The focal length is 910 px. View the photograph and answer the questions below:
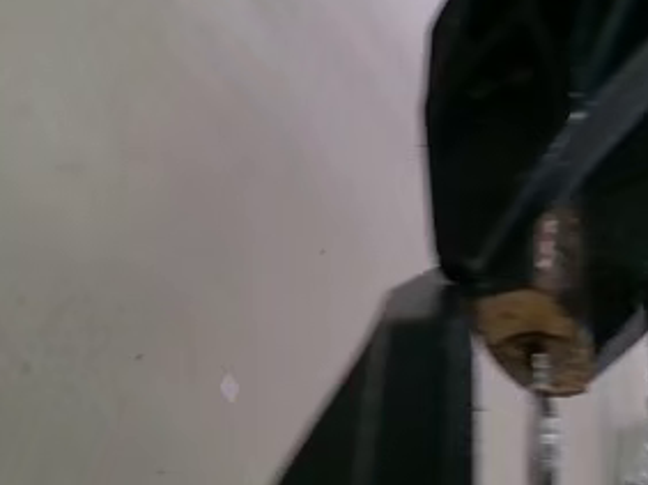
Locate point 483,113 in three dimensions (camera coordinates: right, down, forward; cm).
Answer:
(1.5, -1.2, 8.3)

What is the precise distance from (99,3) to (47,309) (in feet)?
0.233

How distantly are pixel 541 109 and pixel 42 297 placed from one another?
11.9 cm

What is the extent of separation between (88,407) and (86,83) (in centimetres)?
6.7

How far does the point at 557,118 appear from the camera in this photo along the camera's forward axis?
7.8cm

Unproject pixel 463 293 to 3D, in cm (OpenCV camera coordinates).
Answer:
(1.3, 0.5, 8.5)

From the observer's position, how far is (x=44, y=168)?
180mm

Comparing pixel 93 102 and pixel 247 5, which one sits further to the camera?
pixel 247 5

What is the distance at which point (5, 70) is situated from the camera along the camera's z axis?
0.577 ft

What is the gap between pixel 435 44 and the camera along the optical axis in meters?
0.088

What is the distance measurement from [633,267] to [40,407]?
110 mm

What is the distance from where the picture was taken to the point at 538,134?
7.9cm

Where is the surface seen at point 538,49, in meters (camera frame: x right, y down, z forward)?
(0.019, -0.017, 0.080)

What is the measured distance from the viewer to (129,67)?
20.7 cm

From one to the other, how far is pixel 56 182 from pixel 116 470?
0.186ft

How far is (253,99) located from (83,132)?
2.60 inches

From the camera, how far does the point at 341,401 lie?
76 millimetres

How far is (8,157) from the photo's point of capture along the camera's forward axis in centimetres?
17.2

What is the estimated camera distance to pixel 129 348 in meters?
0.189
